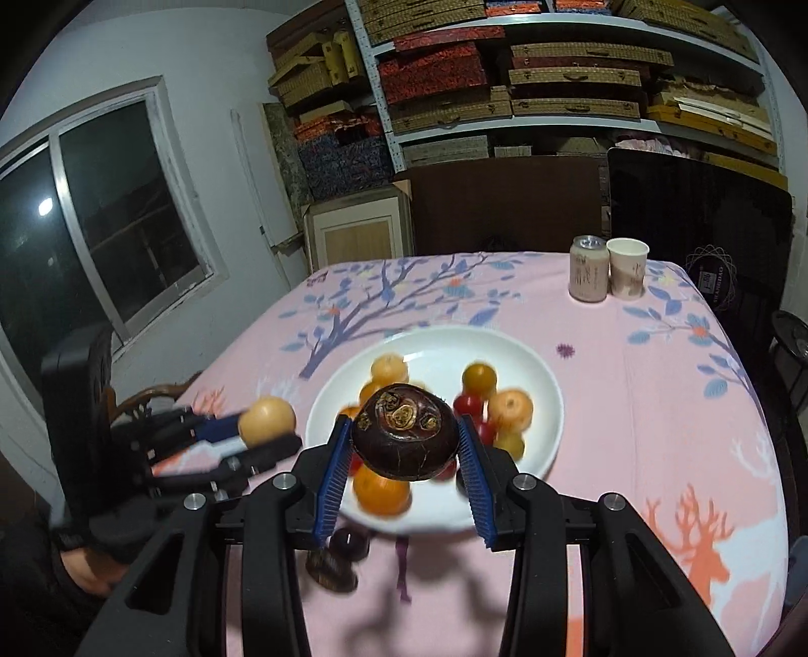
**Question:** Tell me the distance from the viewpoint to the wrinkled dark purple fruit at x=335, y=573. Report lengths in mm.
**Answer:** 188 mm

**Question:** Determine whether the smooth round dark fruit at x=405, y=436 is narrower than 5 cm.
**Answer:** yes

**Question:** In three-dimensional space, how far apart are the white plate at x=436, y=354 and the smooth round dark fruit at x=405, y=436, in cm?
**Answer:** 29 cm

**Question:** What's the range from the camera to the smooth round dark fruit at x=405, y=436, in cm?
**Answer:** 10 cm

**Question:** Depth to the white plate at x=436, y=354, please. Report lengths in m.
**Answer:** 0.39 m

